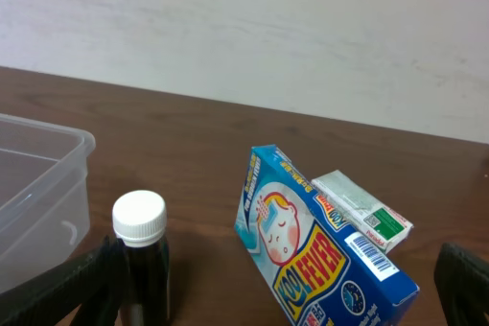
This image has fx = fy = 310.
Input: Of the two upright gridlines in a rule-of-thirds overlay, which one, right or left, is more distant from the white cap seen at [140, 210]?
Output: right
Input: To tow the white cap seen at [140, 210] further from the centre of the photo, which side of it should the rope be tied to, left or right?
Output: left
